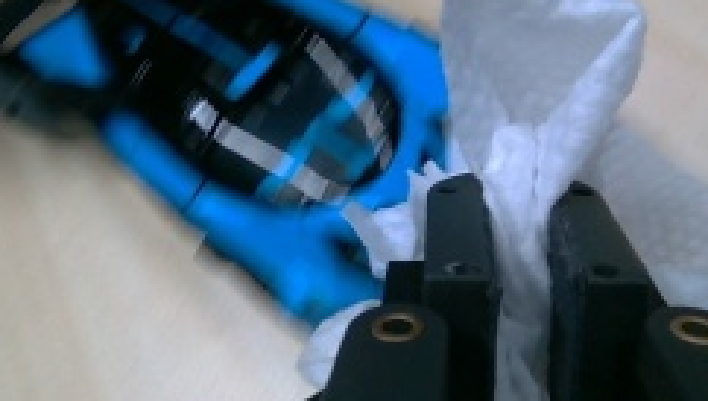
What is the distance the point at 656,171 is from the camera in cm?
11.3

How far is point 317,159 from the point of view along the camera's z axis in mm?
137

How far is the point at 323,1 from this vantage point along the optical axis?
0.153m

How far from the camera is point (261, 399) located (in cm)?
13.7

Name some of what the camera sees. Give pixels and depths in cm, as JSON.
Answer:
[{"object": "crumpled white wipe", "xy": [542, 121], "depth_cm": 10.2}]

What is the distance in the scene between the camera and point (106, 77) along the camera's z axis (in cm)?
16.1

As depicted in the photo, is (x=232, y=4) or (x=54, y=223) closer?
(x=232, y=4)

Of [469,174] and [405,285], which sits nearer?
[405,285]

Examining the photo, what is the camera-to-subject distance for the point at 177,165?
0.145m

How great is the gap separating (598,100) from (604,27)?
0.039ft

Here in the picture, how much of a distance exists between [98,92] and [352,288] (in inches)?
3.54

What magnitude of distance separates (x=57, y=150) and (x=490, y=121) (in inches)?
5.56

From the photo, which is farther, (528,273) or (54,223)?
(54,223)

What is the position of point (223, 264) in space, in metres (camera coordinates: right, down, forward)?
(-0.030, 0.015, 0.156)

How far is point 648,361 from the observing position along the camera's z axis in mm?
63

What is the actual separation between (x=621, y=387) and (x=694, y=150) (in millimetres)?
81

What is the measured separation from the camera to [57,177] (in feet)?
0.625

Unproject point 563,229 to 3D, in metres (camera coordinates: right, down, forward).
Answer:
(0.028, 0.004, 0.082)
